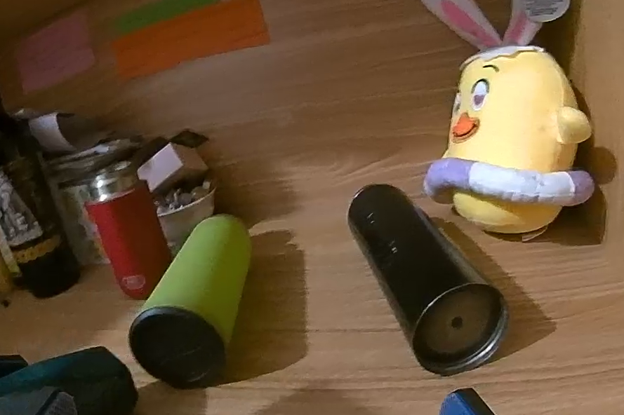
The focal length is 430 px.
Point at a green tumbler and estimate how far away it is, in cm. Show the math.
Location: (180, 333)
Opposite edges: (154, 290), (237, 310)
Size in pixels = √((237 − 154)² + (310 − 290)²) = 85 px
Real size ≈ 5.8 cm
Depth = focal length × real size / size in pixels = 430 × 5.8 / 85 = 29.3 cm
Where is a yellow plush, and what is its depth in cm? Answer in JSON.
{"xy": [519, 124], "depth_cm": 28.8}
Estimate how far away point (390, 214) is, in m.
0.319
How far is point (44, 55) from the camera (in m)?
0.526
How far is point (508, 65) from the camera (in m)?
0.295
